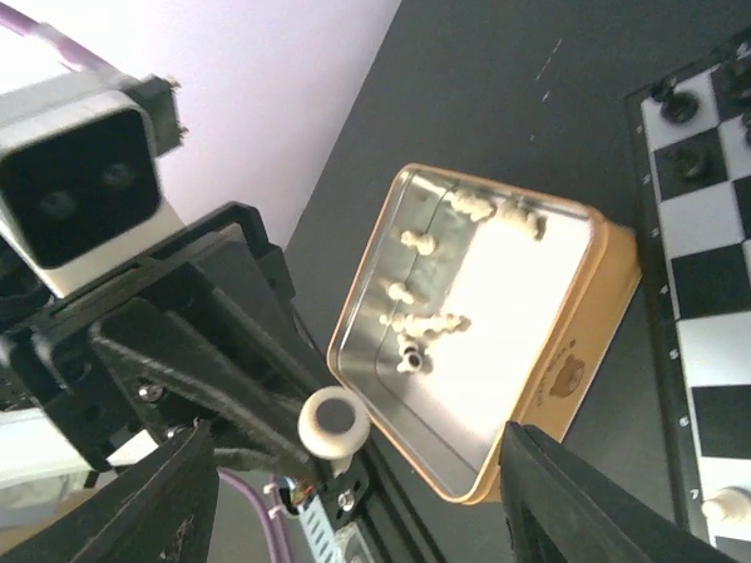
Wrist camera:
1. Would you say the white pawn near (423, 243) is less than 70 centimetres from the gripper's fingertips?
yes
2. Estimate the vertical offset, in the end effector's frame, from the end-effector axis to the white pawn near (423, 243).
down by 7.8 centimetres
